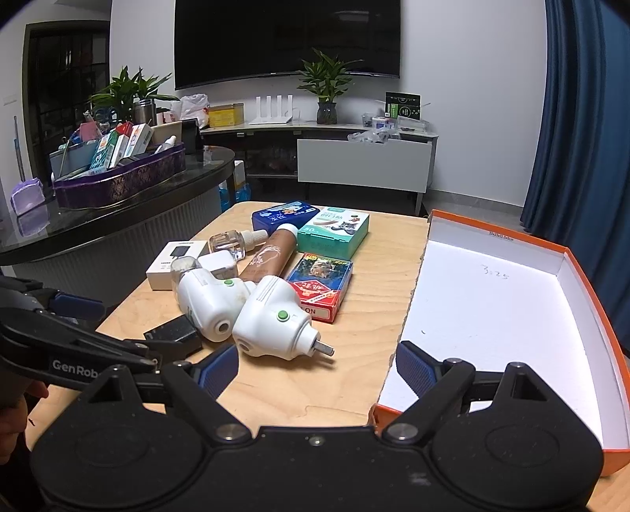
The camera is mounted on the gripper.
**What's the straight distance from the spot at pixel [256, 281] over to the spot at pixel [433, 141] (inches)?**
47.6 in.

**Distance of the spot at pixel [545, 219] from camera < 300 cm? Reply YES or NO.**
YES.

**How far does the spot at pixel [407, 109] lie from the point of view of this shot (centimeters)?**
124.7 cm.

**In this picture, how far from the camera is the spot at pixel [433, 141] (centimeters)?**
113.4 cm.

